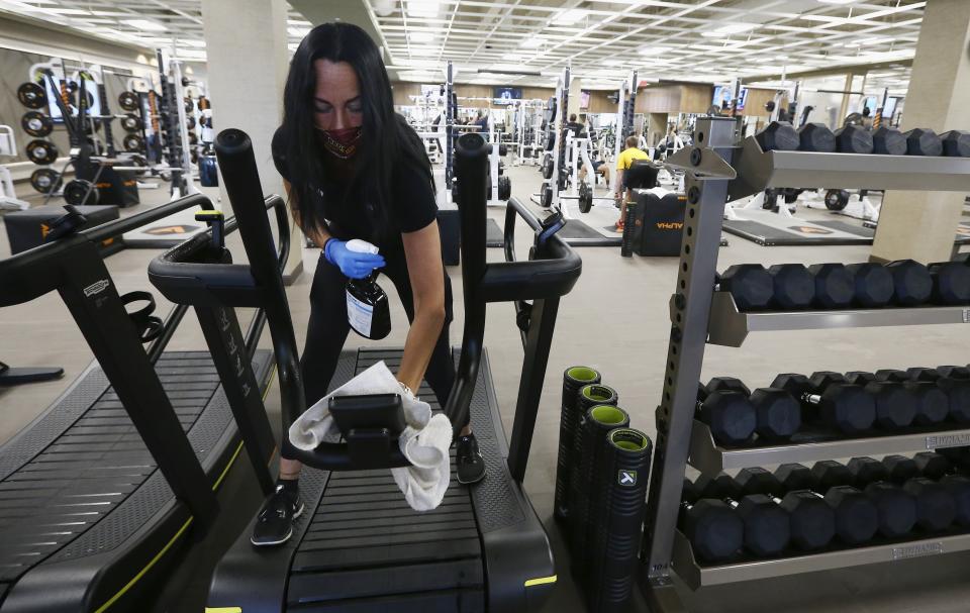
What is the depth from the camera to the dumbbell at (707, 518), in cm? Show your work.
Edges: (695, 484), (696, 558)
Actual size across the line of sight ≈ 22.0 cm
Size in pixels = √((696 - 695)² + (558 - 484)²) = 74 px
Focal length ≈ 530 px
Depth = focal length · actual size / size in pixels = 530 · 22.0 / 74 = 157.6 cm
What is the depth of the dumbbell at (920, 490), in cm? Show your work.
Edges: (898, 455), (942, 532)
Actual size across the line of sight ≈ 28.4 cm
Size in pixels = √((942 - 898)² + (532 - 455)²) = 89 px
Depth = focal length · actual size / size in pixels = 530 · 28.4 / 89 = 169.1 cm
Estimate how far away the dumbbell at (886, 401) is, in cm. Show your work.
Edges: (870, 373), (901, 430)
Actual size across the line of sight ≈ 19.1 cm
Size in pixels = √((901 - 870)² + (430 - 373)²) = 65 px
Depth = focal length · actual size / size in pixels = 530 · 19.1 / 65 = 155.7 cm
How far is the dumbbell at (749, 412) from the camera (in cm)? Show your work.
Edges: (697, 408), (801, 420)
Actual size across the line of sight ≈ 29.4 cm
Size in pixels = √((801 - 697)² + (420 - 408)²) = 105 px
Depth = focal length · actual size / size in pixels = 530 · 29.4 / 105 = 148.4 cm
